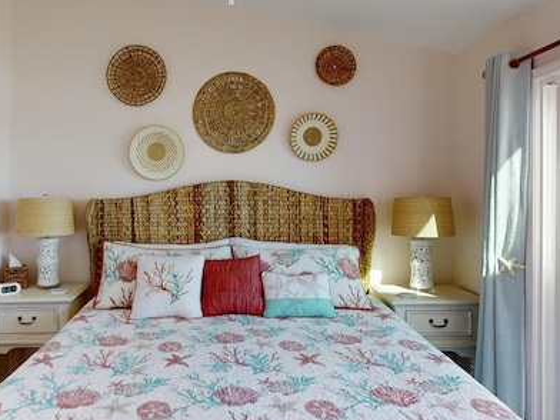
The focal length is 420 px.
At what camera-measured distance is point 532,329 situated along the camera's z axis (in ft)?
7.85

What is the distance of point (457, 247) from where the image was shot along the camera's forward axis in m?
3.17

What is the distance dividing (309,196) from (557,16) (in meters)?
1.62

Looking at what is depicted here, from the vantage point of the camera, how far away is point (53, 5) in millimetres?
2730

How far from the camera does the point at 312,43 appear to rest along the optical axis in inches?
118

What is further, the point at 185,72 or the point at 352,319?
the point at 185,72

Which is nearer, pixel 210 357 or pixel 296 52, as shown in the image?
pixel 210 357

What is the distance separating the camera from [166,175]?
286cm

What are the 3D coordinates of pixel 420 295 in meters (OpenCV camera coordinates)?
(0.87, 0.53, 2.84)

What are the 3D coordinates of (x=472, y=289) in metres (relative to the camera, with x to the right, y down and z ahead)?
(1.24, 0.51, 3.00)

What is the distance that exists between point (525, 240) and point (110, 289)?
2.28 m

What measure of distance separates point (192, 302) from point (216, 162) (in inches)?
41.7

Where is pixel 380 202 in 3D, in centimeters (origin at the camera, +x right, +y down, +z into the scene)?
(70, -7, 311)

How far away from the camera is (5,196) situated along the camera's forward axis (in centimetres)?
272

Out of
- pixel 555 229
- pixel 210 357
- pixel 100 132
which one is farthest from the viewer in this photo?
pixel 100 132

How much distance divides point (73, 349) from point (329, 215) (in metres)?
1.83

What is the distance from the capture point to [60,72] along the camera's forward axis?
2757mm

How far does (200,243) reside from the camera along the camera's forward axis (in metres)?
2.85

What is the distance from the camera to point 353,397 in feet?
4.88

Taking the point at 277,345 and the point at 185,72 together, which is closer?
the point at 277,345

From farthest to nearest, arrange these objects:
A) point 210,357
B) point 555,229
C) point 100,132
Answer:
point 100,132 > point 555,229 > point 210,357

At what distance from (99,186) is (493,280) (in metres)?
2.51

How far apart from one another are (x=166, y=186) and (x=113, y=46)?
1074mm
